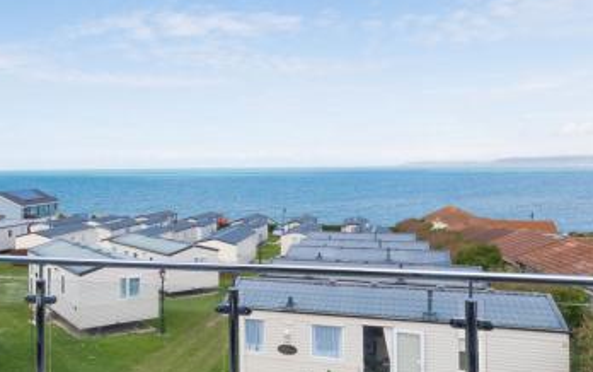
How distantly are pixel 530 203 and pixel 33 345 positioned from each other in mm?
9700

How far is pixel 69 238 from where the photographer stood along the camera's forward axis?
4764mm

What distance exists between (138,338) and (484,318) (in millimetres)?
1911

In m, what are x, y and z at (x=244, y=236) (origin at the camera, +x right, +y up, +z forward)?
(-0.39, -0.35, 4.27)

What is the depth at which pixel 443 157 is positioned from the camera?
14.1 meters

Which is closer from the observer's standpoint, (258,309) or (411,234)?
(258,309)

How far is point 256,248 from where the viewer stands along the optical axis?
411 centimetres

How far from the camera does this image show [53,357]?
11.6 feet

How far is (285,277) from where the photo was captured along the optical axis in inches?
136

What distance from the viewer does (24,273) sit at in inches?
142

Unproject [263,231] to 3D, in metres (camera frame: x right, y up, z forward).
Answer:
(-0.30, -0.37, 4.98)

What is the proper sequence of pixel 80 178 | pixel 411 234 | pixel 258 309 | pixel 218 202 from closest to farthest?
pixel 258 309 → pixel 411 234 → pixel 218 202 → pixel 80 178

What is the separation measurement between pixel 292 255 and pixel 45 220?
3.59m

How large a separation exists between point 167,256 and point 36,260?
82 centimetres

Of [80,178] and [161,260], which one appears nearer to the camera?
[161,260]

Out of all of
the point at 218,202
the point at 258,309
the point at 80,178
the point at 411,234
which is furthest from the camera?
the point at 80,178

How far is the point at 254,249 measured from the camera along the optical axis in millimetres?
4007

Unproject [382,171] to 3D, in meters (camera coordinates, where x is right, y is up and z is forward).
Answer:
(2.13, 0.40, 16.57)

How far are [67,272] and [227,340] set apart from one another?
1083mm

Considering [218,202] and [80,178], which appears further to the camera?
[80,178]

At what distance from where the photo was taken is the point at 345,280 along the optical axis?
3.33 m

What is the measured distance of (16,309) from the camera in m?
3.56

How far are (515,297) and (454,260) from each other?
56.9 inches
